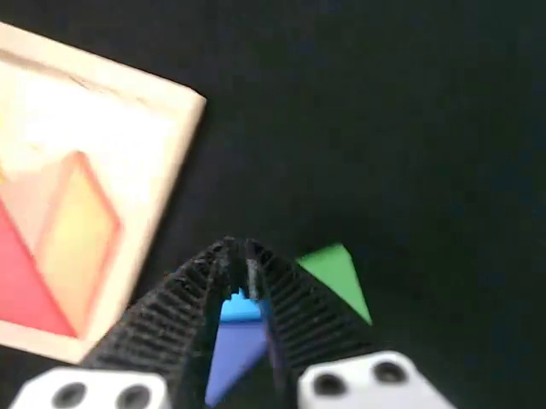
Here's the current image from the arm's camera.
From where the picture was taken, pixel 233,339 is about 15.9 cm away.
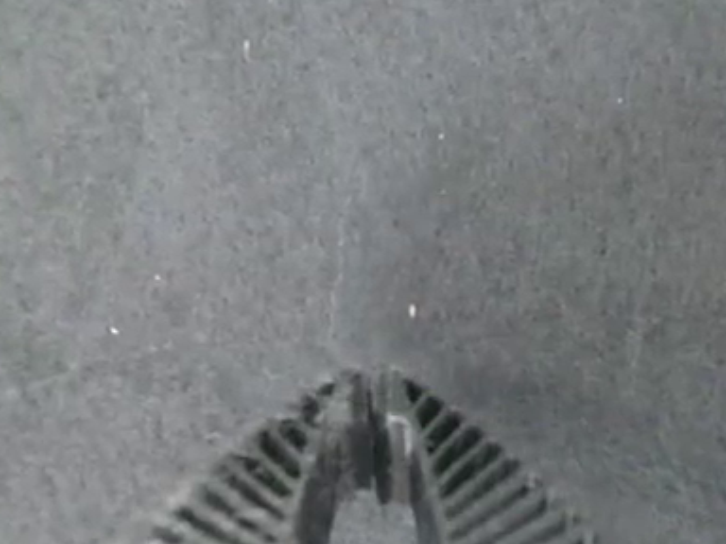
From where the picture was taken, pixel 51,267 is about 14.1 cm away.
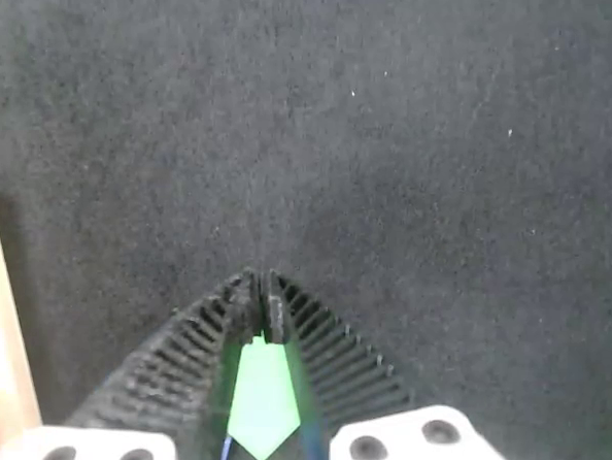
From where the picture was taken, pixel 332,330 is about 10.3 cm away.
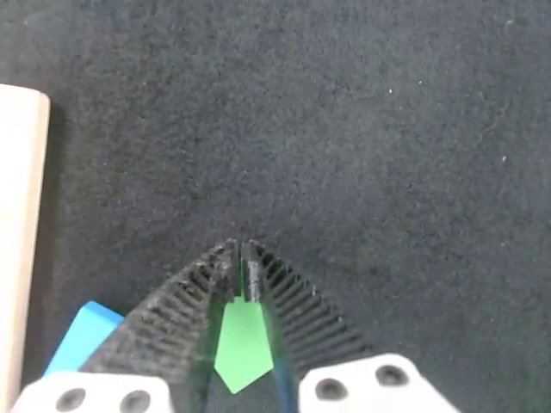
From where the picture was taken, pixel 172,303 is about 9.5 cm away.
